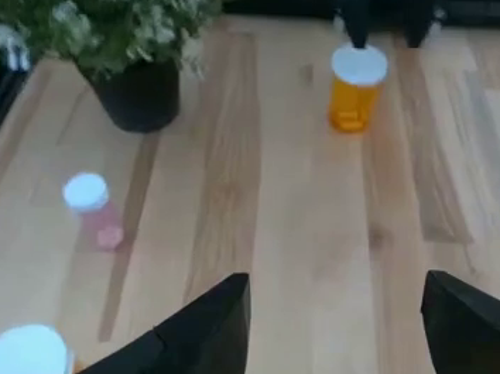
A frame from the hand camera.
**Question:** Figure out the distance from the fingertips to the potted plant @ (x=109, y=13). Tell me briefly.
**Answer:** I'd put it at 25.4 cm.

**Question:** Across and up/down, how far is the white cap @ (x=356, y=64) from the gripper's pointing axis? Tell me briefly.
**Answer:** It's 3.8 cm to the right and 4.0 cm up.

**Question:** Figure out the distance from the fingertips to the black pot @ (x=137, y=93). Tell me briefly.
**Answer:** I'd put it at 31.0 cm.

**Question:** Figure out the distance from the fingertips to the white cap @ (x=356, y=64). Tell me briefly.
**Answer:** I'd put it at 30.5 cm.

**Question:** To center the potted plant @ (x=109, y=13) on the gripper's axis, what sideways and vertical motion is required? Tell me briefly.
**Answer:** It's 12.6 cm to the left and 7.4 cm up.

